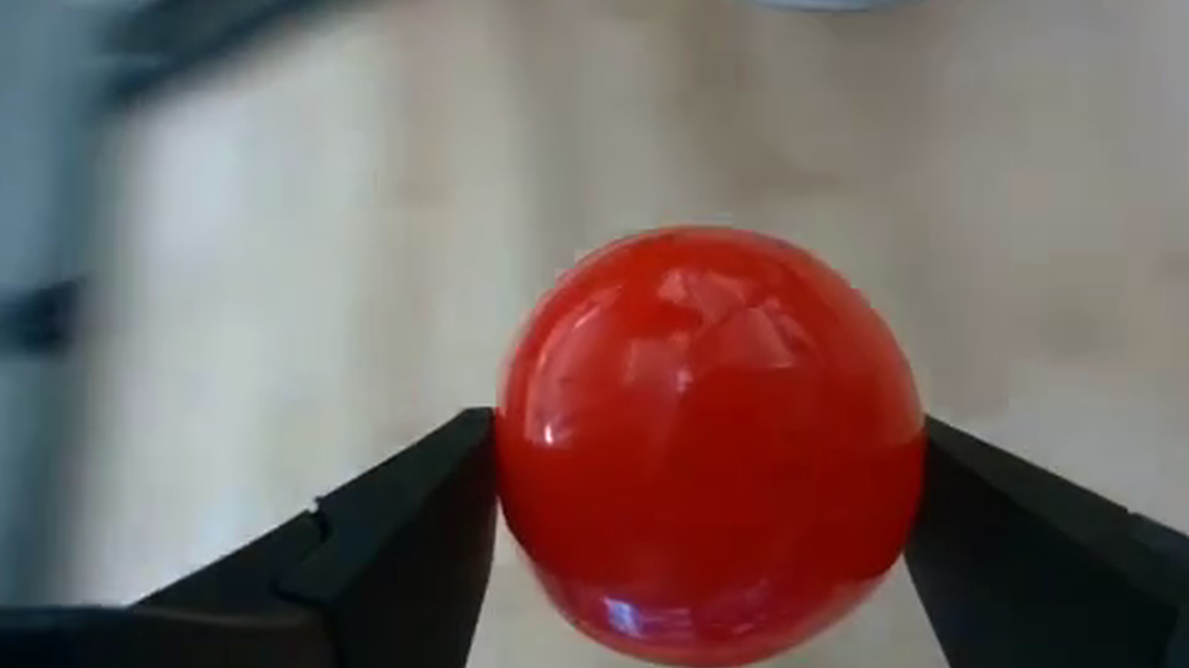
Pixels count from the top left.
[request] Teleop here, how wide is the red ball so I can set the jaws? Write numbers in words.
[reply] Two inches.
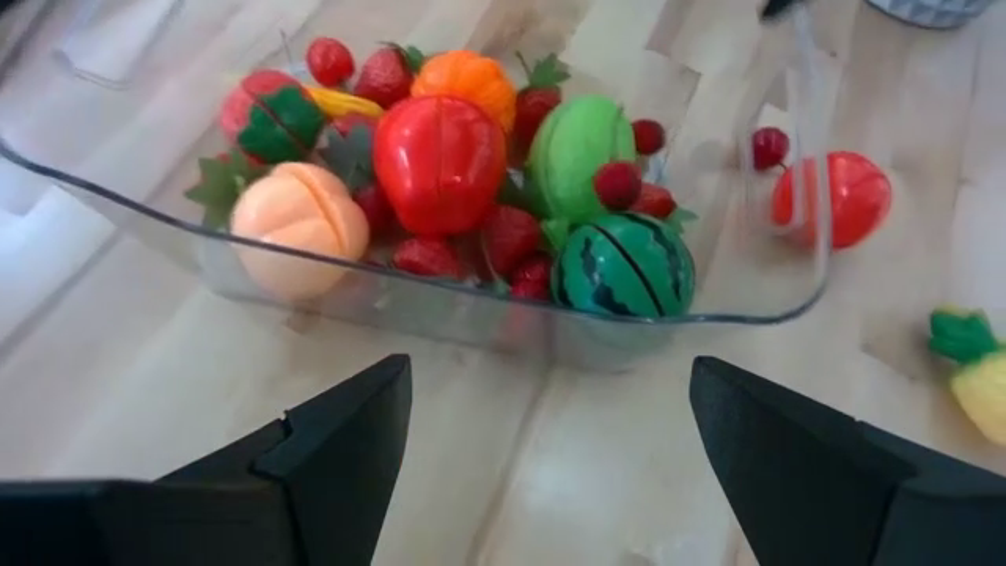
[request] Teleop here, how wide is the fruit near (437, 139) so I can set the jaws? Write numbers in words.
[reply] Two inches.
